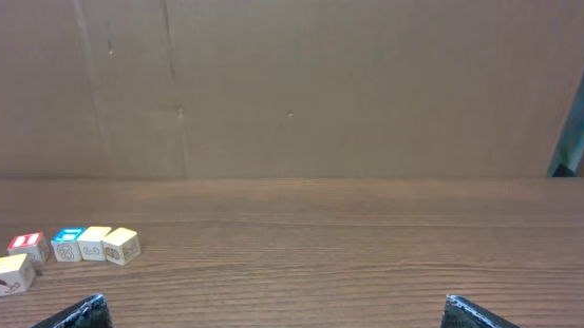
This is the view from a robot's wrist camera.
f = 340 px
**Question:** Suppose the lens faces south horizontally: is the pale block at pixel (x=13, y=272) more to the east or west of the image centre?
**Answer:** east

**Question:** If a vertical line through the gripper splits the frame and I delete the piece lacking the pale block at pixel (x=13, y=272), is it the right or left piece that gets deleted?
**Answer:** right

